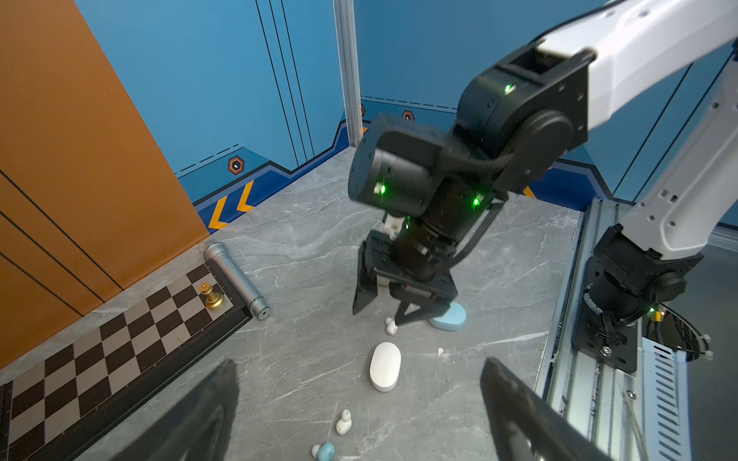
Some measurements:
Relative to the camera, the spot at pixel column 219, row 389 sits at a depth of eight centimetres.
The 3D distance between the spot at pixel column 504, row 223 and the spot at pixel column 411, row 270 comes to forty-three centimetres.
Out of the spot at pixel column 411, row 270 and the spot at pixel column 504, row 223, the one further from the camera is the spot at pixel column 504, row 223.
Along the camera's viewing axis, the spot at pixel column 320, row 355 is forty-one centimetres out.
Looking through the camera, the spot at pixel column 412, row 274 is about twenty-six centimetres away.
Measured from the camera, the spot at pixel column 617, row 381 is thirty-five centimetres away.
